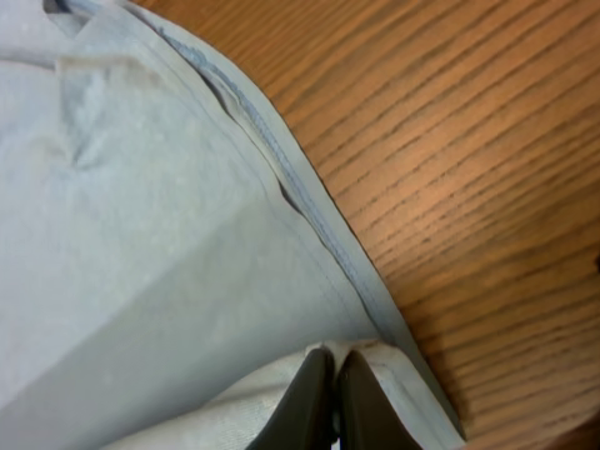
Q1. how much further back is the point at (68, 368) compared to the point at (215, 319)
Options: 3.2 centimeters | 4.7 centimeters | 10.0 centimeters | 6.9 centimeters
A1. 4.7 centimeters

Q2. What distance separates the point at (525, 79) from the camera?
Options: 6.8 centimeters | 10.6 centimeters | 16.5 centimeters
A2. 16.5 centimeters

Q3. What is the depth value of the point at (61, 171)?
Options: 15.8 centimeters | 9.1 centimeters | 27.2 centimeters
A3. 27.2 centimeters

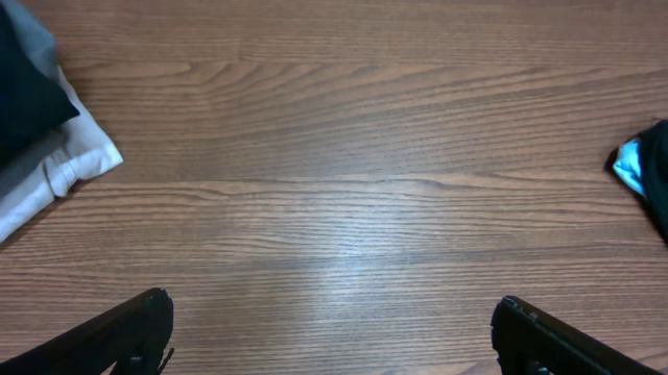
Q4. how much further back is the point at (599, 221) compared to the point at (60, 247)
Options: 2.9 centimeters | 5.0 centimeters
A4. 5.0 centimeters

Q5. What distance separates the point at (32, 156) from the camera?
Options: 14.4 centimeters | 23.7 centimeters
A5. 23.7 centimeters

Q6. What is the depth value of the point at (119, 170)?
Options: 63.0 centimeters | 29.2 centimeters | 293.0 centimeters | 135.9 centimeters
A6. 29.2 centimeters

